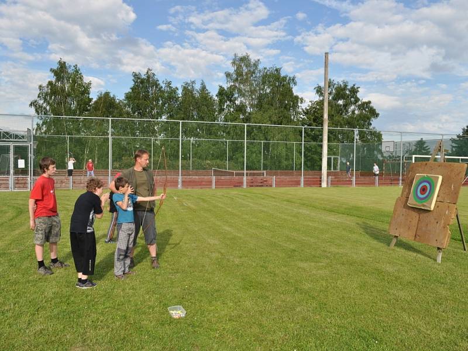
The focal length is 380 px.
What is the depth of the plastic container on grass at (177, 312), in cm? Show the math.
Edges: (168, 311), (186, 311)
True size ~ 20.8 cm
Size in the image = 186 - 168 = 18 px
Depth = focal length * true size / size in the image = 380 * 20.8 / 18 = 439.1 cm
